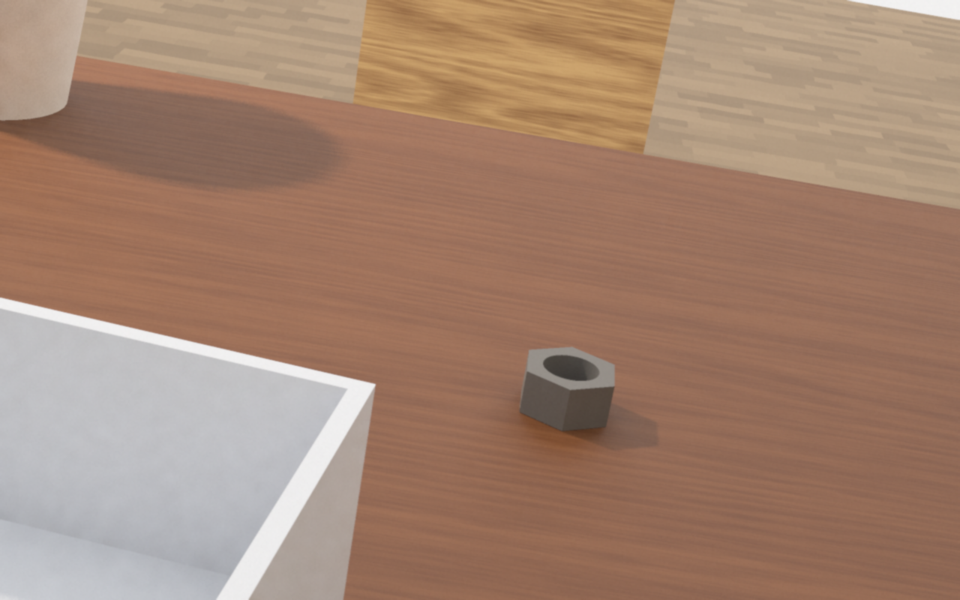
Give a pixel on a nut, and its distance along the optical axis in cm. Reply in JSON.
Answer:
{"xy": [567, 388], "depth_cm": 49.1}

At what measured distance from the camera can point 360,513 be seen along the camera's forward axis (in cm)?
43.8

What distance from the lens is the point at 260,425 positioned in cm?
38.1

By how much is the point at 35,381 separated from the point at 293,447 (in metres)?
0.061

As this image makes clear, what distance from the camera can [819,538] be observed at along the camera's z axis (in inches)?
18.23

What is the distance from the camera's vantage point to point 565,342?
0.554m

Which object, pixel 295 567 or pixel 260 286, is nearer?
pixel 295 567

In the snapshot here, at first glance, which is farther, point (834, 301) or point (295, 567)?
point (834, 301)

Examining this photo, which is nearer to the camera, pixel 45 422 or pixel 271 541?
pixel 271 541

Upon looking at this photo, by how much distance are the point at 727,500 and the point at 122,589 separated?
17.2 centimetres

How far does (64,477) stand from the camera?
39.6 centimetres

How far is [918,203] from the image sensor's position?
2.448 ft

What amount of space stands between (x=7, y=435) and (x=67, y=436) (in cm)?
1.5

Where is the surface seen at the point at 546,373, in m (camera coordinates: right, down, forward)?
(0.019, 0.021, 0.498)

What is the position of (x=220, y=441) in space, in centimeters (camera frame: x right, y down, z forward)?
(-5.8, 3.1, 38.5)

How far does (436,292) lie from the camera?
575mm

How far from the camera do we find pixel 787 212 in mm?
707

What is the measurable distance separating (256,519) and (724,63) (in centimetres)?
383.2
